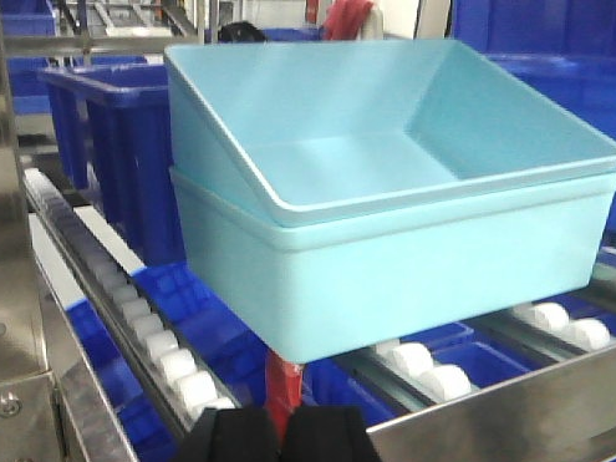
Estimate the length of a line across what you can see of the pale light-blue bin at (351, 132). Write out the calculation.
Real size ~ 33.0 cm
Opposite edges: (171, 137), (589, 126)
Size in the image = sqrt((589 - 171)**2 + (137 - 126)**2) = 418 px
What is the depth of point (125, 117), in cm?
54.3
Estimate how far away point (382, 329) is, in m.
0.433
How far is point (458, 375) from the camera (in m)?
0.418
